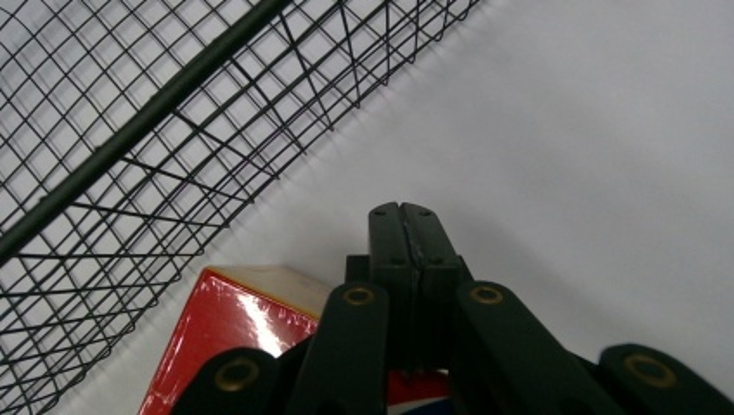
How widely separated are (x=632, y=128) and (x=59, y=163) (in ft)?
0.753

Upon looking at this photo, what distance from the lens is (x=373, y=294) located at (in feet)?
0.221

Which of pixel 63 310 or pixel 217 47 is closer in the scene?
pixel 217 47

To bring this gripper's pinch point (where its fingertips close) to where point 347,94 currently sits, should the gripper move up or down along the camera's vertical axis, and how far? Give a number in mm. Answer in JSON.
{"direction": "up", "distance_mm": 50}

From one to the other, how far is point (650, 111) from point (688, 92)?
0.015m

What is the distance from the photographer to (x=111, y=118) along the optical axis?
0.527 feet

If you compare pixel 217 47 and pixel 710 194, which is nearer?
pixel 217 47

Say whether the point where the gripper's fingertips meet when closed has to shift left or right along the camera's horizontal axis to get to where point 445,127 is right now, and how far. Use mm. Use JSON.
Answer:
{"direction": "right", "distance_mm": 21}

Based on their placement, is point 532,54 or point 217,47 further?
point 532,54

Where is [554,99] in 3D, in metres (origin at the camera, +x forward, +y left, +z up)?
(0.140, -0.071, 0.040)

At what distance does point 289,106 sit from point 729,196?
0.162 m

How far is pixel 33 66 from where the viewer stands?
16.8 centimetres

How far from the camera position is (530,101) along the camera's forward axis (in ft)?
0.463

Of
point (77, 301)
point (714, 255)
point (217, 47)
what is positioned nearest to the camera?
point (217, 47)

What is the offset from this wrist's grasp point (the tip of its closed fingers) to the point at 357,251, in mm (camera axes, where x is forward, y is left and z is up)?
(28, 12, -10)

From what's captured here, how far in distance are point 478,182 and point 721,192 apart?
0.082 m

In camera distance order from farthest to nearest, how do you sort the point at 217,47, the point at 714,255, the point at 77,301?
the point at 77,301
the point at 714,255
the point at 217,47

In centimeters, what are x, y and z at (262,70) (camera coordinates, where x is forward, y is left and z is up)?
(15.5, 4.3, 5.7)

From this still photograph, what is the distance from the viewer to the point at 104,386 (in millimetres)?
145

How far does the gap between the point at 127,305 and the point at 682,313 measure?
20.3 cm

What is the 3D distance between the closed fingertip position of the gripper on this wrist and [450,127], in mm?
54

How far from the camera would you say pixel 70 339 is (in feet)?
0.482

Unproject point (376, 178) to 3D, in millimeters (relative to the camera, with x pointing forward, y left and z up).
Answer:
(144, -4, 11)

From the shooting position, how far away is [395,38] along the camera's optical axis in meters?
0.151

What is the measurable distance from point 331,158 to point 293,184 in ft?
0.059

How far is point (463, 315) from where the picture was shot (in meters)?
0.065

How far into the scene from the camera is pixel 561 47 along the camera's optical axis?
5.62 inches
